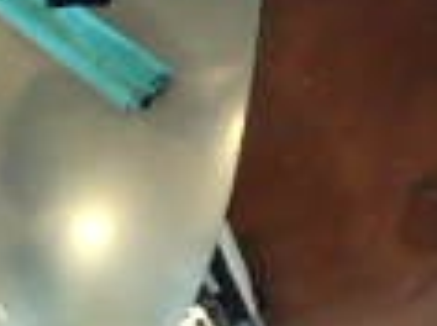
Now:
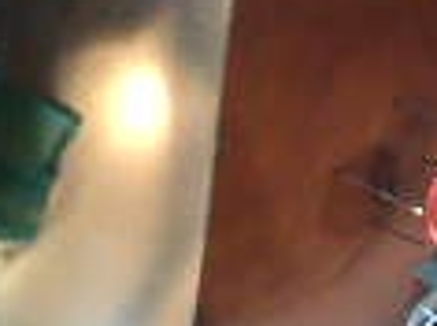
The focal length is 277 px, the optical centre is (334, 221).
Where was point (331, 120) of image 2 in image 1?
[410, 134]
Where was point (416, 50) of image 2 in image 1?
out of view
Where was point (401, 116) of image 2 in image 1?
out of view
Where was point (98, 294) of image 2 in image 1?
[169, 152]
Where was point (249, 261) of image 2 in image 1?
[325, 265]
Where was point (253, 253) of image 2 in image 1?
[330, 258]
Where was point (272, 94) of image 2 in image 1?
[353, 108]
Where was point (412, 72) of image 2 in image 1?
out of view
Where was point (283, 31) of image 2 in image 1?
[362, 51]
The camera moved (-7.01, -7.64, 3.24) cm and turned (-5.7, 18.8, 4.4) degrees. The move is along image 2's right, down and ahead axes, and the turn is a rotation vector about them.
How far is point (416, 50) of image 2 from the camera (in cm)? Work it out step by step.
Same point in image 1: out of view, so can't triangulate
Estimated depth ≈ 112.3 cm
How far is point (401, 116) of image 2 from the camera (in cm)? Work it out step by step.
Same point in image 1: out of view, so can't triangulate
Estimated depth ≈ 128.4 cm
